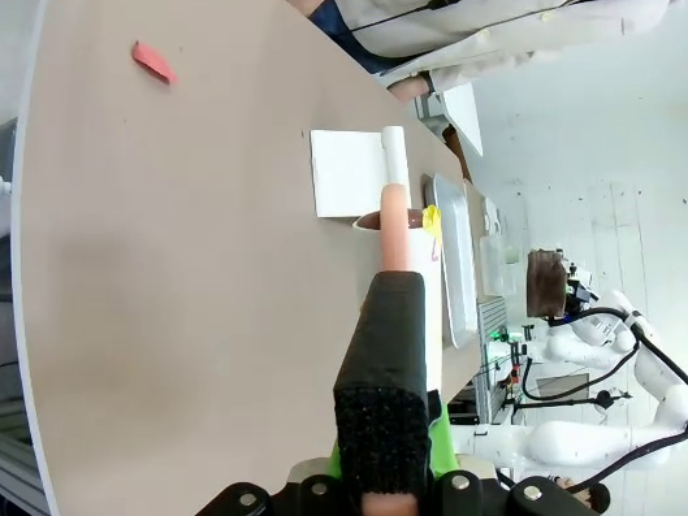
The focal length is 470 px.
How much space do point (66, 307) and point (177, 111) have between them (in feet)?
0.579

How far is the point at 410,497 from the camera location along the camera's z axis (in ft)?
0.306

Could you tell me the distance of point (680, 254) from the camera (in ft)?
10.219

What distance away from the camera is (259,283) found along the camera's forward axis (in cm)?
41.6

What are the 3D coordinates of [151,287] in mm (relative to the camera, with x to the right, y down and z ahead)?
(-131, 19, 305)

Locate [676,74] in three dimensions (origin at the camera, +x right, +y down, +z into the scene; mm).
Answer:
(2460, -1402, 2721)

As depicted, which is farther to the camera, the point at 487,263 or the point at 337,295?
the point at 487,263

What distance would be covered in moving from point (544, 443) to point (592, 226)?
305.9 cm

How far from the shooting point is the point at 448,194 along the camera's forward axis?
108.2 cm

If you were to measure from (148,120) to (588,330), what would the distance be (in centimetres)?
130.9

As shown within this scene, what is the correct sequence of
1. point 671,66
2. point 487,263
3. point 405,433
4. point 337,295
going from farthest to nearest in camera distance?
point 671,66 → point 487,263 → point 337,295 → point 405,433

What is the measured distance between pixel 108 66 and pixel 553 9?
735 mm

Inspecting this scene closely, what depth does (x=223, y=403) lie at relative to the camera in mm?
351

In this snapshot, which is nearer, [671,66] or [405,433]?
[405,433]

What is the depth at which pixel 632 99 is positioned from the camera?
322.6 centimetres

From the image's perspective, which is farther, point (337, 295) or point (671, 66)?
point (671, 66)

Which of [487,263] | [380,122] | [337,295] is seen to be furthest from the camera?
[487,263]

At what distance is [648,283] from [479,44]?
3343 millimetres

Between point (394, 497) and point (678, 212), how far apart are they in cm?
407.1

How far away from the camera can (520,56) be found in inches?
34.49

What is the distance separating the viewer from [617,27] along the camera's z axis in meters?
0.724

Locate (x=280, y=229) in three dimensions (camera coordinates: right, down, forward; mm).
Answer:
(-62, -28, 457)

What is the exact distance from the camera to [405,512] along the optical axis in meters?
0.092
